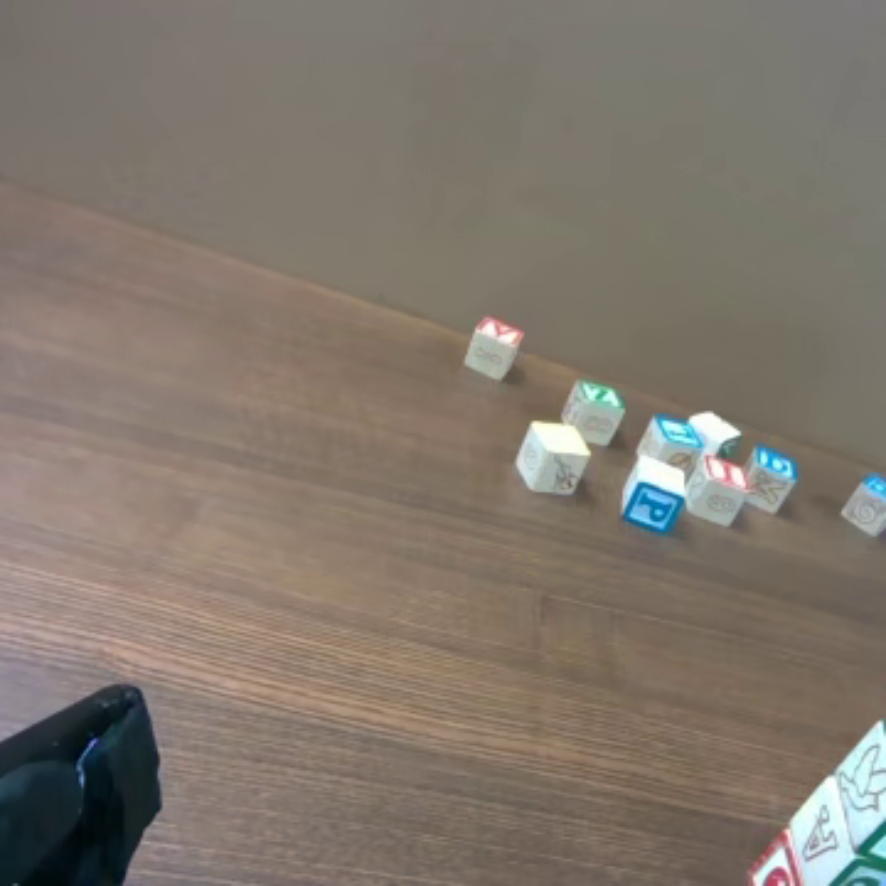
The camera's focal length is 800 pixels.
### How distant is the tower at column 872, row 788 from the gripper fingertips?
20.0 cm

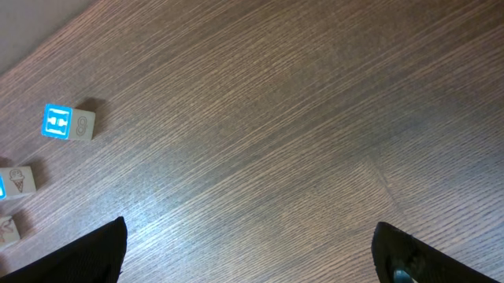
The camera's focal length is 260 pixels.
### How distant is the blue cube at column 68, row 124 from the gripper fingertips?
23.0 cm

